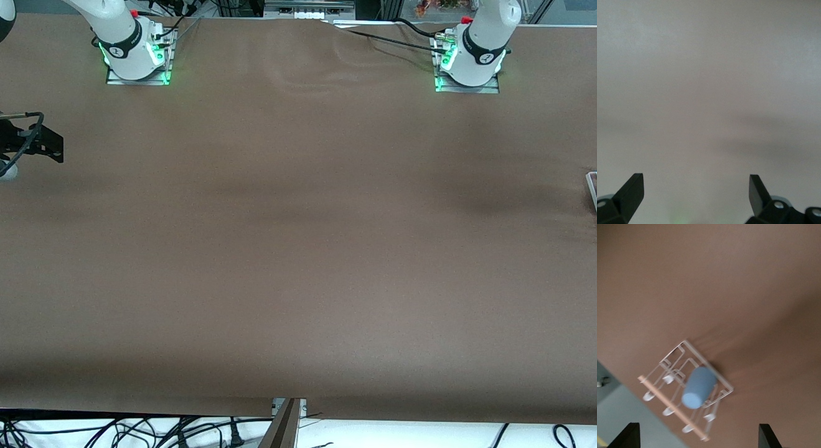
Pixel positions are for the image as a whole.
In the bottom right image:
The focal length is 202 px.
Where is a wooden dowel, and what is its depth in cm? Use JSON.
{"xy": [674, 407], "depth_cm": 51.8}
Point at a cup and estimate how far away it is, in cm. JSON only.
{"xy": [699, 387], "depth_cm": 54.3}
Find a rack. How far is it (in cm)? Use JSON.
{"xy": [676, 358], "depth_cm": 65.5}
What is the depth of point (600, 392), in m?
2.021
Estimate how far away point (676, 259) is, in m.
0.509
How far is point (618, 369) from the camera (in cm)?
74.7
